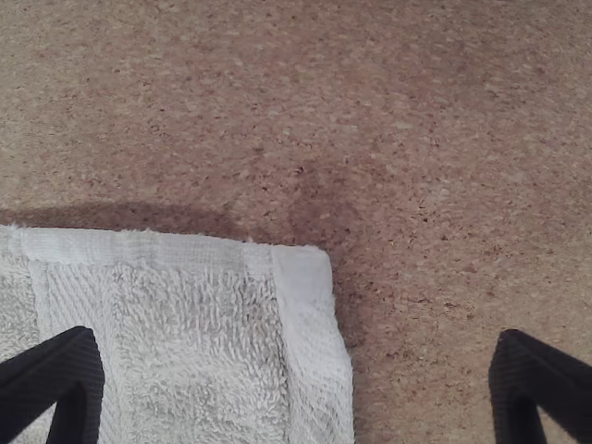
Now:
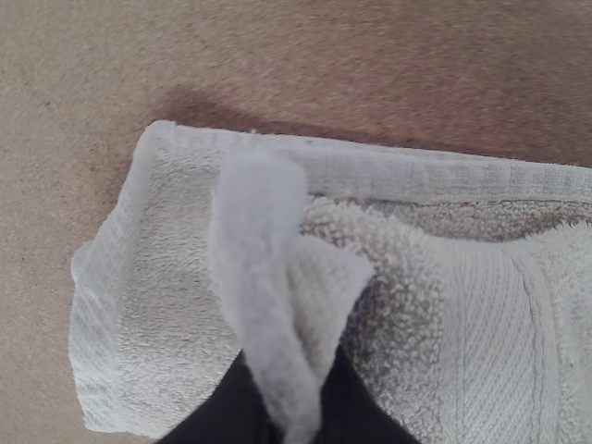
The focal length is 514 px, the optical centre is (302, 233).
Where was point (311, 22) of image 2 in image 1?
out of view
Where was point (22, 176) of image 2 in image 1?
out of view
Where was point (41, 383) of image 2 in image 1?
out of view
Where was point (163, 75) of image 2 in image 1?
out of view
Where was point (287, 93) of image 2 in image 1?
out of view
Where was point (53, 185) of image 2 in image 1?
out of view
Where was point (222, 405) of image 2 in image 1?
on the gripper
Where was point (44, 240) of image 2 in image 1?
out of view
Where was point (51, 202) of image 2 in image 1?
out of view
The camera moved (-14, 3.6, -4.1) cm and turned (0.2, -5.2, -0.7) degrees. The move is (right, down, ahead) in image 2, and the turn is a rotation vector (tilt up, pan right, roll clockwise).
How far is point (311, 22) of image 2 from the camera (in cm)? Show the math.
In image 1: out of view, so can't triangulate
Depth ≈ 17.1 cm
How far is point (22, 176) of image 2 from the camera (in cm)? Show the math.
In image 1: out of view, so can't triangulate
Depth ≈ 19.9 cm
